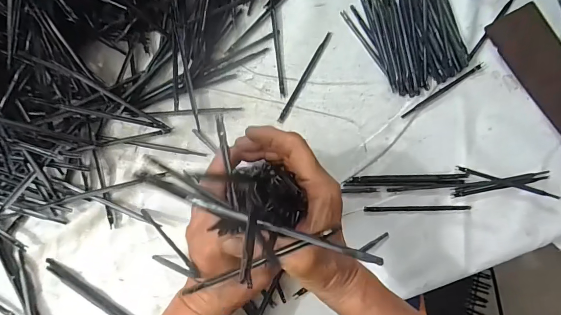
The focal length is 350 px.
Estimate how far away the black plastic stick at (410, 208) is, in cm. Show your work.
Endpoints: (363, 209), (471, 208)
Actual size ≈ 13.3 cm
Apparent size = √((471 − 363)² + (209 − 208)²) = 108 px
Depth = focal length × actual size / apparent size = 350 × 13.3 / 108 = 43.1 cm
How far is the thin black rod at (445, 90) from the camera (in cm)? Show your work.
Endpoints: (401, 117), (481, 65)
Actual size ≈ 12.4 cm
Apparent size = √((481 − 401)² + (117 − 65)²) = 95 px
Depth = focal length × actual size / apparent size = 350 × 12.4 / 95 = 45.7 cm
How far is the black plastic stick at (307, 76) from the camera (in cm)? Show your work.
Endpoints: (330, 32), (279, 123)
Actual size ≈ 13.0 cm
Apparent size = √((330 − 279)² + (123 − 32)²) = 104 px
Depth = focal length × actual size / apparent size = 350 × 13.0 / 104 = 43.8 cm
